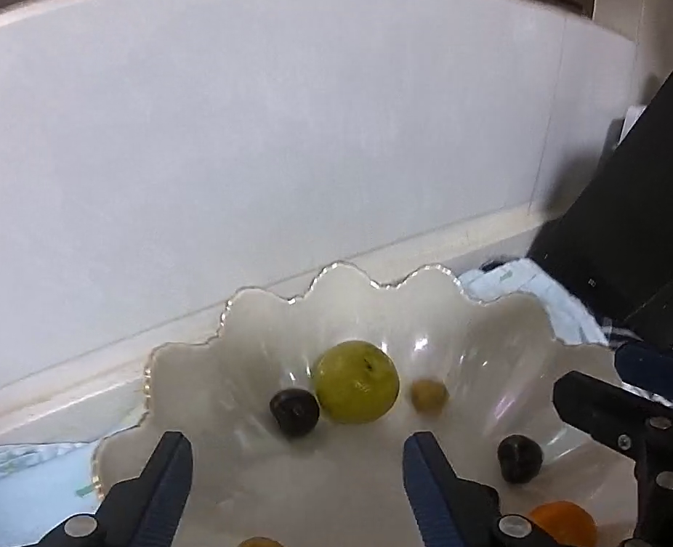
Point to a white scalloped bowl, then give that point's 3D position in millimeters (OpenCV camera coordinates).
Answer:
[185, 356], at (-78, 42, 220)

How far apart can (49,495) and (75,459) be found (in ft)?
0.095

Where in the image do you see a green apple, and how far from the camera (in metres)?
(355, 381), 0.235 metres

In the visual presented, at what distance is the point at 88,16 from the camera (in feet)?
0.466

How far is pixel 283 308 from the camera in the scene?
26.0 centimetres

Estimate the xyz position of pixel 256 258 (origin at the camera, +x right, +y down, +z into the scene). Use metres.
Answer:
(-0.047, -0.009, 0.264)

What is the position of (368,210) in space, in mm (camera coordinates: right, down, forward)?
(21, -42, 295)

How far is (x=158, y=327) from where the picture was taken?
0.247m

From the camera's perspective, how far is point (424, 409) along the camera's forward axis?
10.29 inches

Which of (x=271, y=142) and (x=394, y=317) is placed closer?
(x=271, y=142)

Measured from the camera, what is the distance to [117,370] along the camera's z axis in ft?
0.777

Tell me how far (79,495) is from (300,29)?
11.01 inches

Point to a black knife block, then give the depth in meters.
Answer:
(665, 211), 0.270 meters

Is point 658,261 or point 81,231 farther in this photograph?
point 658,261

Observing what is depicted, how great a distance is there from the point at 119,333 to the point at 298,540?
0.152 metres

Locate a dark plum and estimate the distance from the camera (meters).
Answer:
(294, 411), 0.237 meters

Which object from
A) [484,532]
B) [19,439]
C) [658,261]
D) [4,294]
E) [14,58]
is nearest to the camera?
[484,532]

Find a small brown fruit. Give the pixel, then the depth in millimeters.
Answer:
(429, 396), 263 millimeters

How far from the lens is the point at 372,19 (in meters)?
0.218

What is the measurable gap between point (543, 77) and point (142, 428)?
38.2cm

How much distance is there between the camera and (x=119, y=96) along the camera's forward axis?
6.69 inches

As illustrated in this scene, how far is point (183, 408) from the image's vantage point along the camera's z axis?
0.210m
